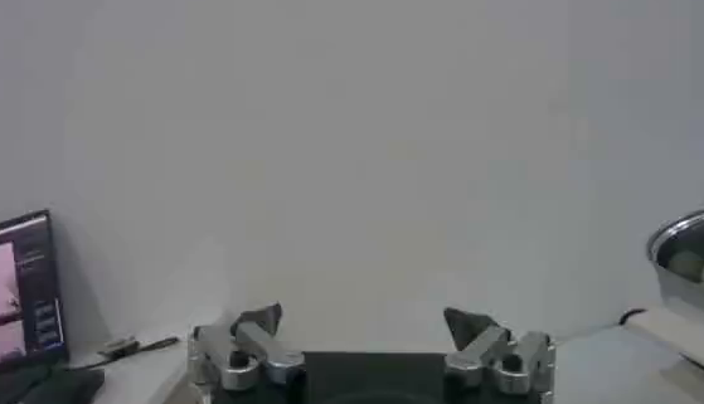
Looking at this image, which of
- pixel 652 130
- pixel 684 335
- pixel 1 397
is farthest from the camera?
pixel 652 130

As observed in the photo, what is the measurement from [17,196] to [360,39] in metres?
0.623

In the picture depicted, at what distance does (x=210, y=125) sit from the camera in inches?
26.09

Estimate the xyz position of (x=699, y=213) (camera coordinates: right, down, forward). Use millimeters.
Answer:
(371, 12, 444)

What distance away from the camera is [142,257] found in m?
0.685

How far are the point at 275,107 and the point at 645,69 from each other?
56.5cm

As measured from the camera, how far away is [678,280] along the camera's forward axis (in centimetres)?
32.7

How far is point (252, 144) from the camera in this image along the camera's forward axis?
2.177ft

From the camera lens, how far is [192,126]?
0.664 m

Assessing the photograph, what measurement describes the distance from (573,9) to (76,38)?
76.6 centimetres

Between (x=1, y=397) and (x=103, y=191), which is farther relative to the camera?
(x=103, y=191)

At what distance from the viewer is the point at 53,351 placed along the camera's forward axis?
2.054ft

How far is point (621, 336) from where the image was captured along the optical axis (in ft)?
2.107

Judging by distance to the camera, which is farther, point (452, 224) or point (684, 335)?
point (452, 224)

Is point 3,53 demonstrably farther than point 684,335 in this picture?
Yes

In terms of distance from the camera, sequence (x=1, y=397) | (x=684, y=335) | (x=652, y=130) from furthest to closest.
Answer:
(x=652, y=130) → (x=1, y=397) → (x=684, y=335)

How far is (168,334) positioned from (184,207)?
201 mm

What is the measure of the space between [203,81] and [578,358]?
717mm

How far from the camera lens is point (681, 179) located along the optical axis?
25.77 inches

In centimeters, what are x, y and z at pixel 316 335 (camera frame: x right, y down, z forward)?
(-5.9, 22.4, 68.8)

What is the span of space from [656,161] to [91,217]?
0.915 metres

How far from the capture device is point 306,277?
681 millimetres

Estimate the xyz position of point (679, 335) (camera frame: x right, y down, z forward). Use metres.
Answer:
(0.239, 0.097, 0.300)
